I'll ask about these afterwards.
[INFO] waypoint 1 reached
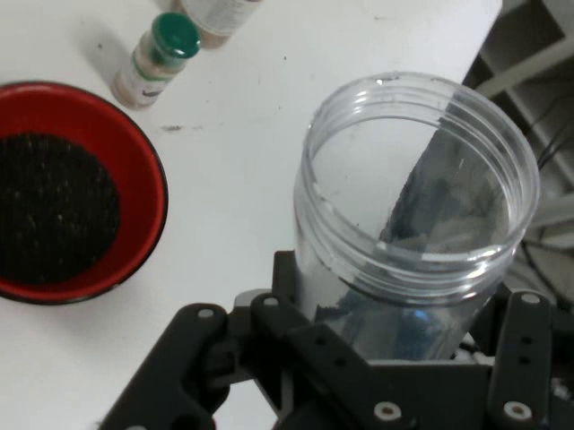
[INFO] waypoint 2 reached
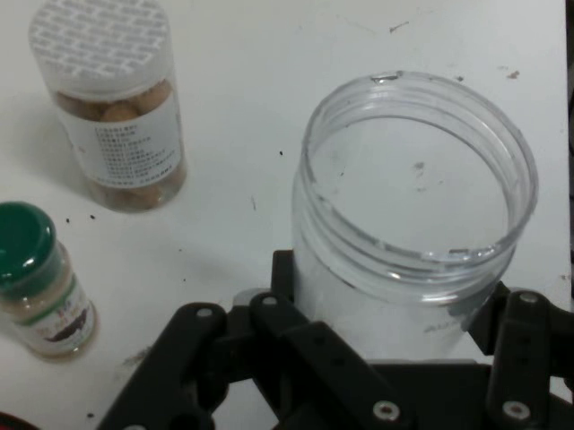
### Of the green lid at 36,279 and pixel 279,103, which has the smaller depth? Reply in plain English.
In the comparison between the green lid at 36,279 and pixel 279,103, the closer to the camera is the green lid at 36,279.

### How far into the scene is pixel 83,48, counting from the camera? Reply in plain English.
Pixel 83,48 lies at roughly 25.0 cm from the camera.

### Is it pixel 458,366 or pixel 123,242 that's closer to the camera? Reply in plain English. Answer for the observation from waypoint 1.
Of the two, pixel 458,366 and pixel 123,242, the one nearest the camera is pixel 458,366.

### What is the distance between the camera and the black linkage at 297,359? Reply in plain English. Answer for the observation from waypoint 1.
The image puts the black linkage at 297,359 at a depth of 11.3 cm.

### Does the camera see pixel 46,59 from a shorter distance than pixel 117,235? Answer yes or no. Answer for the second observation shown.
yes

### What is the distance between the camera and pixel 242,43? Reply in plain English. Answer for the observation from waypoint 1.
From the lens, pixel 242,43 is about 55.3 cm away.

